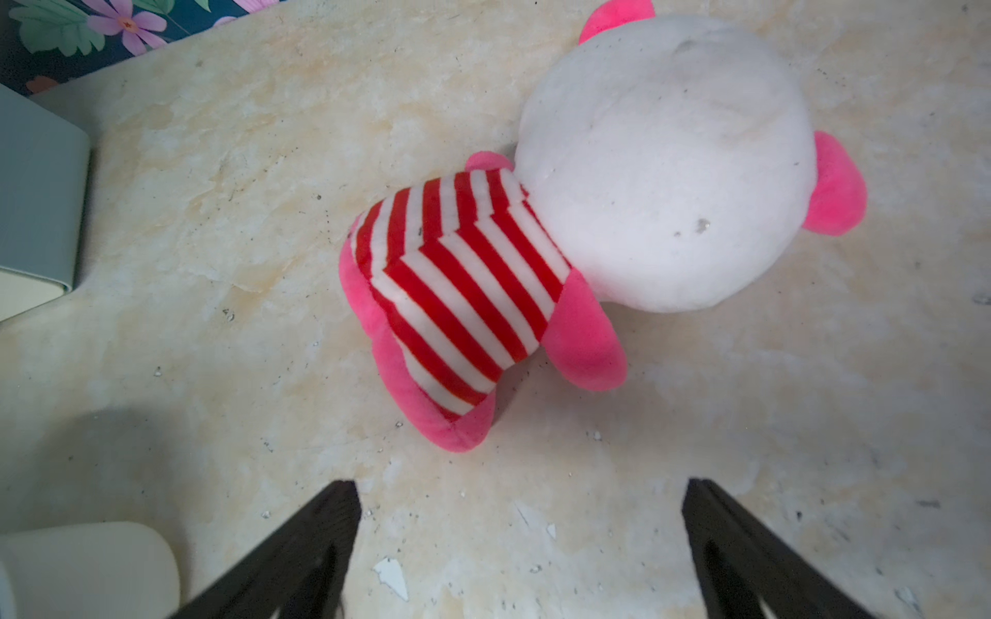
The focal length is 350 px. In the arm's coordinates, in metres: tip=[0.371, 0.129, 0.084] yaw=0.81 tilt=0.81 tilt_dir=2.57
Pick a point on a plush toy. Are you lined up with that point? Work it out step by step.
Plush toy: at (676, 170)
Where the gripper would land if it went straight down: (540, 471)
Offset right in the picture: about 0.053 m
Offset up in the picture: about 0.088 m
Picture right, in the arm's axes = (cos(yaw), sin(yaw)) = (cos(0.81), sin(0.81)) = (0.689, 0.724)
Picture up, in the arm's axes = (-sin(yaw), cos(yaw)) = (-0.724, 0.689)
Move = offset right * picture right + offset up * picture up = 0.053 * (0.689, 0.724) + 0.088 * (-0.724, 0.689) = (-0.027, 0.099) m
Target = tip + move = (0.371, 0.129) + (-0.027, 0.099) = (0.344, 0.228) m
Length of the move = sqrt((-0.027)^2 + 0.099^2) = 0.103 m
Lined up (within 0.02 m)? 0.103 >= 0.02, so no
